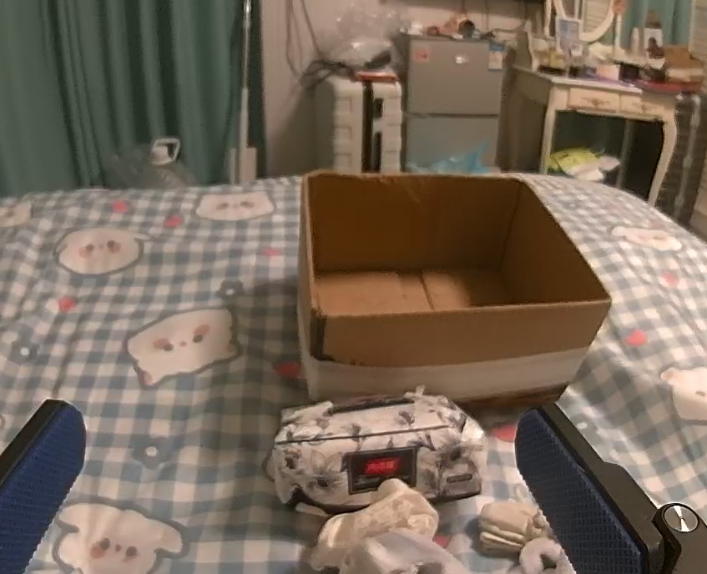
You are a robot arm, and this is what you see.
closer one? the spot at (212,368) / the spot at (236,102)
the spot at (212,368)
closer one? the spot at (121,86) / the spot at (196,408)
the spot at (196,408)
closer one? the spot at (450,70) / the spot at (353,390)
the spot at (353,390)
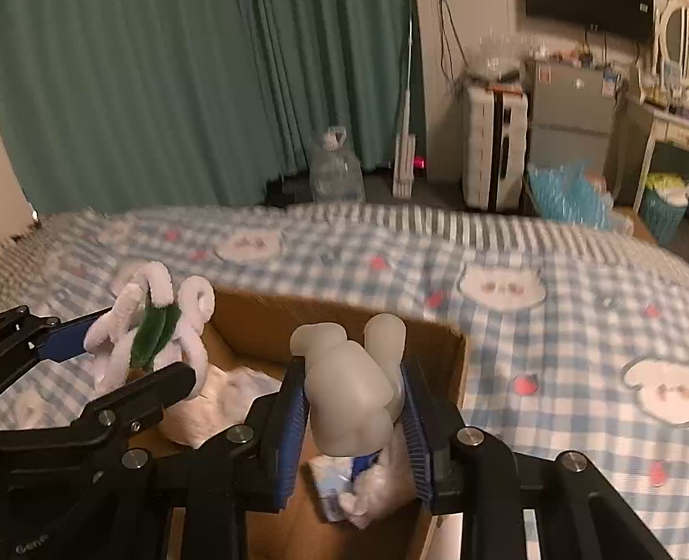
closer one? the spot at (394,214) / the spot at (388,509)
the spot at (388,509)
closer one? the spot at (554,473) / the spot at (420,246)
the spot at (554,473)
closer one? the spot at (80,450) / the spot at (93,212)
the spot at (80,450)
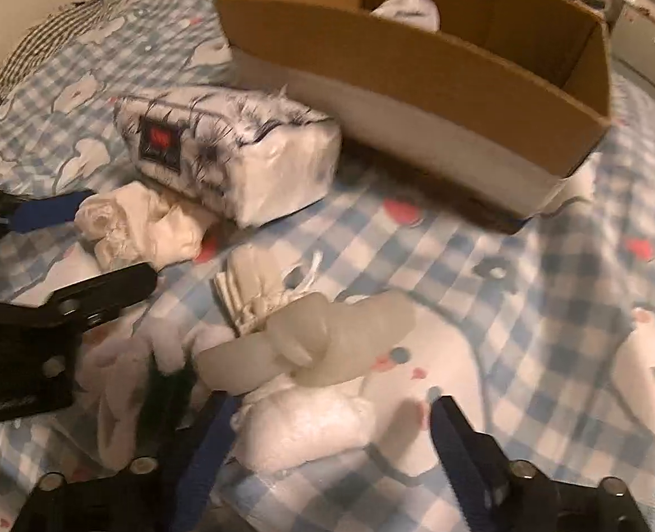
closer one? the spot at (546,340) / the spot at (427,380)
the spot at (427,380)
closer one? the spot at (224,284) / the spot at (110,428)
the spot at (110,428)
closer one? the spot at (591,124) / the spot at (107,177)
the spot at (591,124)
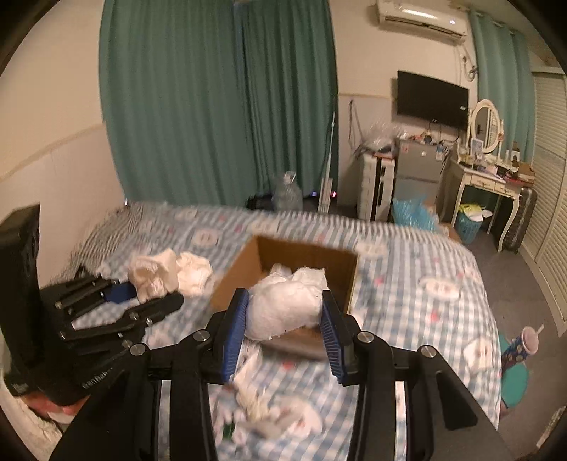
closer one? the spot at (253,200) / the spot at (354,361)
the spot at (354,361)
closer one? the spot at (149,145) / the spot at (294,144)
the spot at (149,145)
closer one? the spot at (194,225) / the spot at (433,218)
the spot at (194,225)
